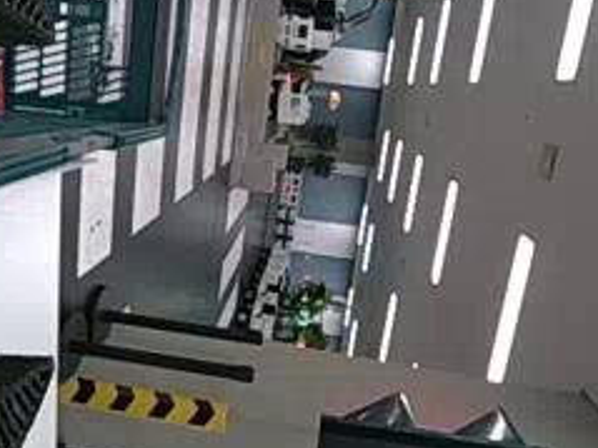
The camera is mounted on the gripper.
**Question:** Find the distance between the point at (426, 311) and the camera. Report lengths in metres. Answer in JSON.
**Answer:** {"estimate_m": 6.93}

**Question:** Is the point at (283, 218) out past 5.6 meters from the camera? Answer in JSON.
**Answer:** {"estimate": true}

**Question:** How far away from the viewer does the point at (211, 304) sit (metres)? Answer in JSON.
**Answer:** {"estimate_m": 6.61}

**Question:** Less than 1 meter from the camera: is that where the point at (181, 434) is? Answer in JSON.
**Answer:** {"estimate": false}

